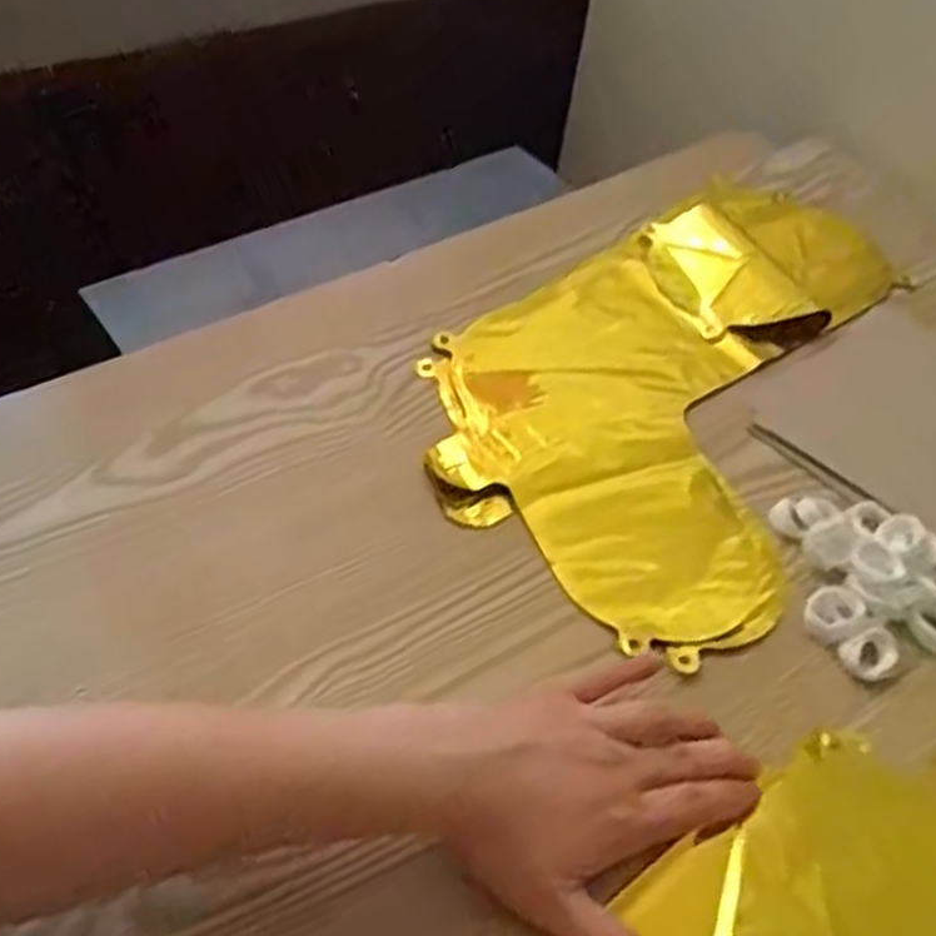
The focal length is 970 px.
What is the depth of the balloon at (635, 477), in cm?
61.2
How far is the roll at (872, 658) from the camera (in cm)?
46.5
